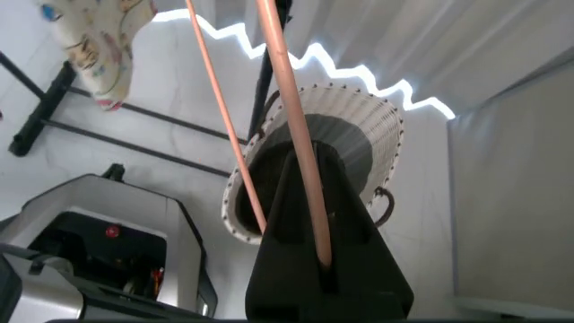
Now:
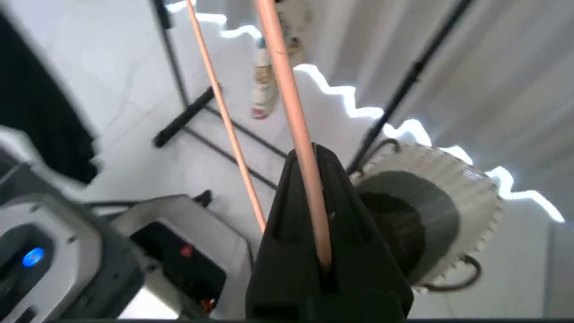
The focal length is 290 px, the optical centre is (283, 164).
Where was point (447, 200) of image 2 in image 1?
[357, 131]
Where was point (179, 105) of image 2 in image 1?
[30, 97]
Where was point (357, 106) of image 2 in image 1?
[253, 44]
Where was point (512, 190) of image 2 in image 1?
[413, 101]
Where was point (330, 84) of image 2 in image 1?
[216, 27]
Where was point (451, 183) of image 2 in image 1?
[357, 114]
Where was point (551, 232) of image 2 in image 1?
[448, 130]
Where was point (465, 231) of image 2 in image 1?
[377, 162]
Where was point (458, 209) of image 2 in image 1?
[369, 138]
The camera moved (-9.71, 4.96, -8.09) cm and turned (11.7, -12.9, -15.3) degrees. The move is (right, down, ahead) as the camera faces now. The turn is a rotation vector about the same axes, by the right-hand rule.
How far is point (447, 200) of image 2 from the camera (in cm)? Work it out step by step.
Same point in image 1: (357, 131)
Lens distortion: small
With the camera's turn undone = (357, 131) rotated by (-11.7, 12.9, 15.3) degrees = (431, 222)
Shift in y = 222 − 200 = 22 px
Pixels from centre = 222 − 164 = 58 px
Depth = (focal length × move down − pixels from centre × move ahead) / shift = (290 × 4.96 − 58 × (-8.09)) / 22 = (1438.4 − (-469.22)) / 22 = 1907.62 / 22 = 86.7 cm
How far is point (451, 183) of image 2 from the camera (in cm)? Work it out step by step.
Same point in image 1: (357, 114)
Lens distortion: small
With the camera's turn undone = (357, 114) rotated by (-11.7, 12.9, 15.3) degrees = (434, 204)
Shift in y = 204 − 183 = 21 px
Pixels from centre = 204 − 164 = 40 px
Depth = (focal length × move down − pixels from centre × move ahead) / shift = (290 × 4.96 − 40 × (-8.09)) / 21 = (1438.4 − (-323.6)) / 21 = 1762 / 21 = 83.9 cm
